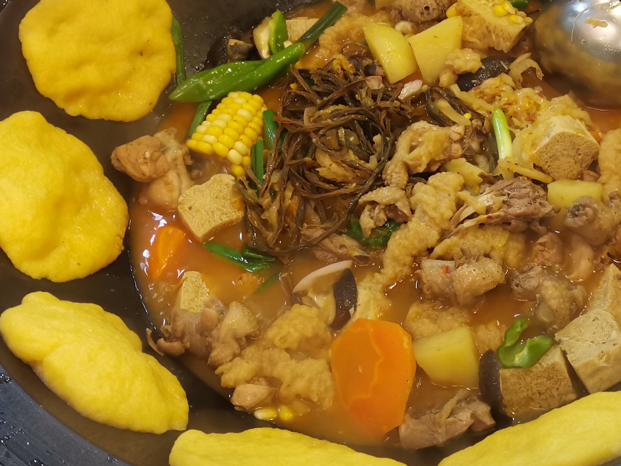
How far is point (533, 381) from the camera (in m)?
0.55
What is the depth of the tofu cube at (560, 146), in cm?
66.1
